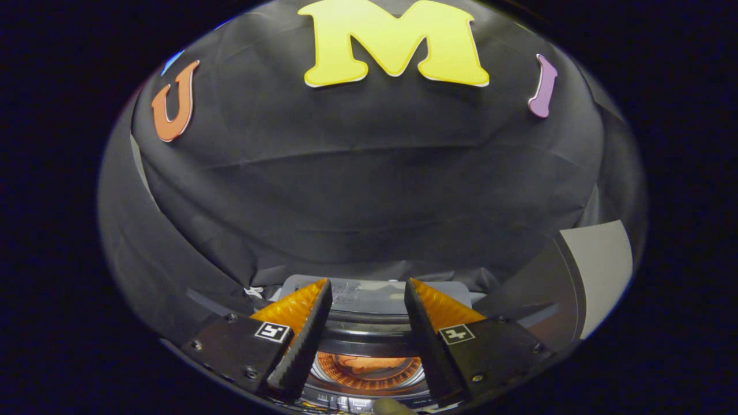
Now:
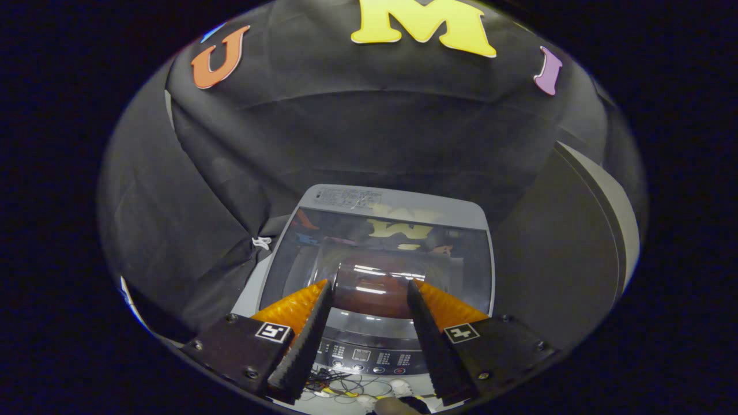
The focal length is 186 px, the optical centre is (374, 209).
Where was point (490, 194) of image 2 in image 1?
[480, 233]
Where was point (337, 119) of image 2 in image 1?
[306, 184]
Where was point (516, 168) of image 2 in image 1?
[506, 205]
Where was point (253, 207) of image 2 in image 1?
[240, 261]
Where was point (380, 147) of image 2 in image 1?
[358, 208]
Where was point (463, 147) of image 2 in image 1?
[449, 197]
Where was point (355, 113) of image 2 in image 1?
[325, 177]
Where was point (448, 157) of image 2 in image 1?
[433, 209]
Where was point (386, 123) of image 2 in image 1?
[361, 184]
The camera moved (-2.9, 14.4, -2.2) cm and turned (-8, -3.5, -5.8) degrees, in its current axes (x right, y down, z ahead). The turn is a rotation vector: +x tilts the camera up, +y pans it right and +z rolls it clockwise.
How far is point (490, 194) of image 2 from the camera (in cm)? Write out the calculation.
In image 1: (480, 233)
Lens distortion: too large to triangulate
Depth ≈ 69.9 cm
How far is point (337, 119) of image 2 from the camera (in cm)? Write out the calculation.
In image 1: (306, 184)
Lens distortion: too large to triangulate
Depth ≈ 47.4 cm
